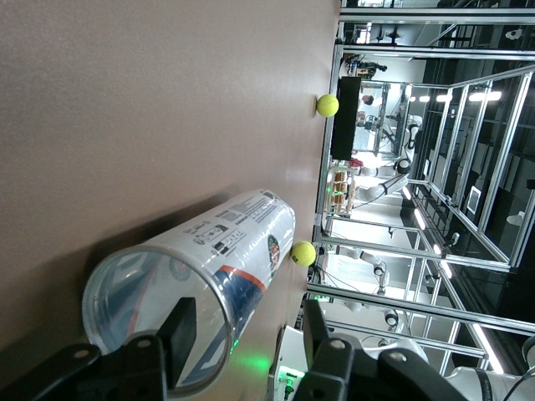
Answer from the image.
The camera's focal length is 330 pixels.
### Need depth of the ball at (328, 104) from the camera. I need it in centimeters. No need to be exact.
95 centimeters.

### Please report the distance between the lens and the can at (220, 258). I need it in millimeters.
164 millimeters.

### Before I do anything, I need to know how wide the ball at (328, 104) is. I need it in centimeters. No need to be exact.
6 centimeters.

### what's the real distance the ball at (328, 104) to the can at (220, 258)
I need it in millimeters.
876 millimeters.

